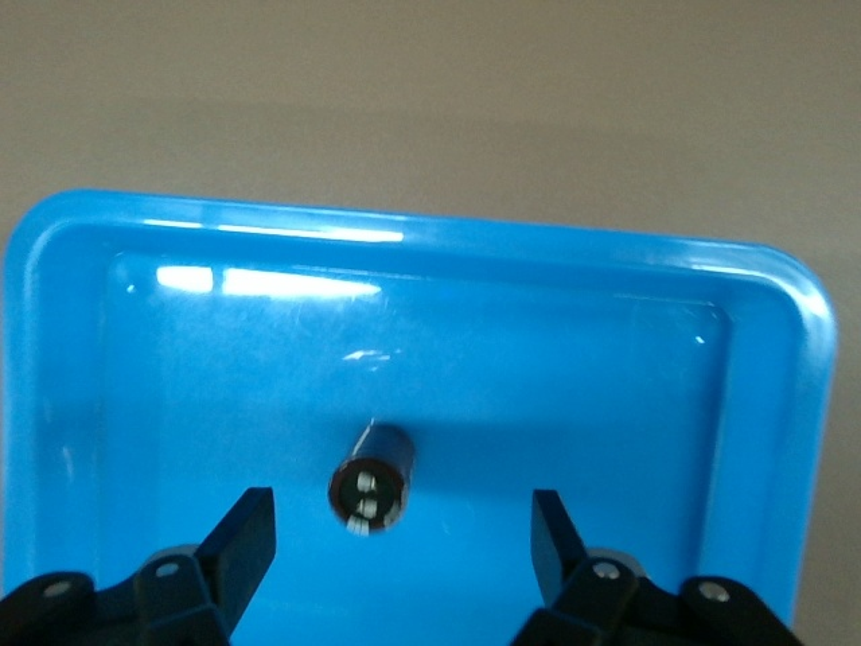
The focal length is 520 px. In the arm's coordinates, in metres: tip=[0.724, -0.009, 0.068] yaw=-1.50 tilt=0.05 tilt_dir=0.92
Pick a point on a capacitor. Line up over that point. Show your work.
Capacitor: at (369, 487)
Where the gripper would land: (409, 494)
Gap right in the image ≈ -0.015 m
Gap up in the image ≈ 0.003 m
Image right, in the arm's axes = (cos(yaw), sin(yaw)) = (cos(-1.50), sin(-1.50)) = (0.071, -0.997)
Image up, in the arm's axes = (-sin(yaw), cos(yaw)) = (0.997, 0.071)
Move = gap right × image right + gap up × image up = -0.015 × (0.071, -0.997) + 0.003 × (0.997, 0.071) = (0.002, 0.015) m
New position = tip + move = (0.724, -0.009) + (0.002, 0.015) = (0.726, 0.006) m
Length of the move = √(0.002² + 0.015²) = 0.015 m
Lined up already (within 0.02 m)? 0.015 < 0.02, so yes
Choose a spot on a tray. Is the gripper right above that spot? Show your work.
Tray: at (205, 349)
Where the gripper would land: (409, 494)
Gap right in the image ≈ -0.097 m
Gap up in the image ≈ 0.050 m
Image right, in the arm's axes = (cos(yaw), sin(yaw)) = (cos(-1.50), sin(-1.50)) = (0.071, -0.997)
Image up, in the arm's axes = (-sin(yaw), cos(yaw)) = (0.997, 0.071)
Move = gap right × image right + gap up × image up = -0.097 × (0.071, -0.997) + 0.050 × (0.997, 0.071) = (0.043, 0.100) m
New position = tip + move = (0.724, -0.009) + (0.043, 0.100) = (0.767, 0.091) m
Length of the move = √(0.043² + 0.100²) = 0.109 m
Lined up (within 0.02 m)? 0.109 ≥ 0.02, so no
